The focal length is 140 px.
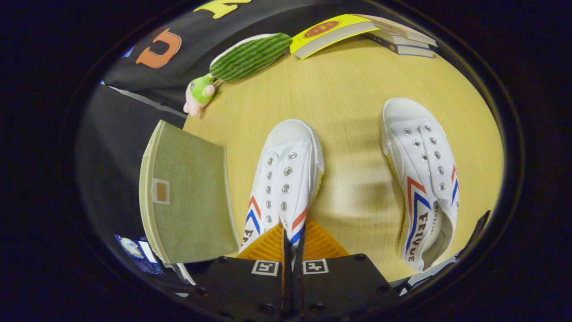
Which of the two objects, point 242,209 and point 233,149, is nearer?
point 242,209

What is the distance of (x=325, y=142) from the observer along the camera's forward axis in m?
0.205

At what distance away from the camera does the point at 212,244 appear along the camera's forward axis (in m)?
0.186

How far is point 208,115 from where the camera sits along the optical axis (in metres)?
0.446

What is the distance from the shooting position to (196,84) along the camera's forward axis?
1.197ft

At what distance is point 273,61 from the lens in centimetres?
32.4

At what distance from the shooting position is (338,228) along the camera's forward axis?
16.8cm

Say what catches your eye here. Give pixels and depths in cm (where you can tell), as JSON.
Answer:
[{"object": "green plush melon", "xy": [250, 56]}, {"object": "green box lid", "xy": [190, 197], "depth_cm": 19.2}, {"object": "round wooden table", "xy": [353, 103], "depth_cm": 19.4}]

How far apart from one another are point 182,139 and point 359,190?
30.6cm

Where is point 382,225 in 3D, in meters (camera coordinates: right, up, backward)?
(0.119, -0.093, -0.138)

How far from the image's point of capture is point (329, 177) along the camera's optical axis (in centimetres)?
19.2

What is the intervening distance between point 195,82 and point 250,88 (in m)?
0.260

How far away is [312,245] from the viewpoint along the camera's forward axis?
0.090m

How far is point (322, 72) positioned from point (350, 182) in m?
0.253

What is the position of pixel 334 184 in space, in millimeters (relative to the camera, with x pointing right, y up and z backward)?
(59, -35, -186)

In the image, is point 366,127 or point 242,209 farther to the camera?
point 242,209

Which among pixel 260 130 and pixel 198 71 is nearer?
pixel 260 130

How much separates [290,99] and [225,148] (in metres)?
0.198
